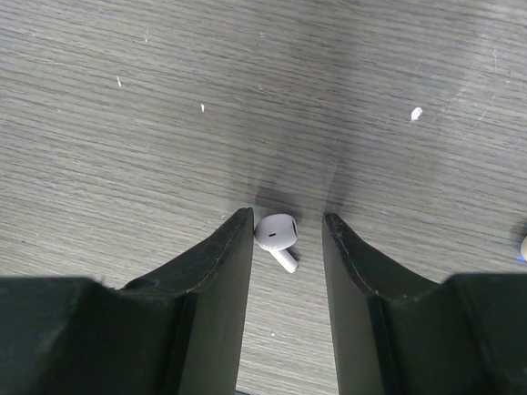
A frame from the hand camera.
The left/right displacement of the white earbud at pixel (276, 231) relative to the tool tip is 4mm left.
